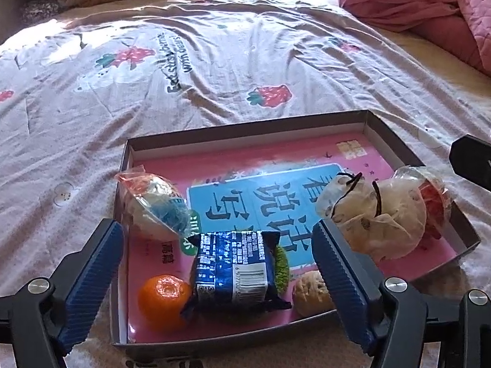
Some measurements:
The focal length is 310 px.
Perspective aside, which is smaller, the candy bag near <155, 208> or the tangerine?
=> the tangerine
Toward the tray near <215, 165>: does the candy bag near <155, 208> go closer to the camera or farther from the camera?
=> farther
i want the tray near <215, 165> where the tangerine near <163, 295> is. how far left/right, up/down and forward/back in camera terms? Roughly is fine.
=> 3cm left, 8cm down, 15cm back
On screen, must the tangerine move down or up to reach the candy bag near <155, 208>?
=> up
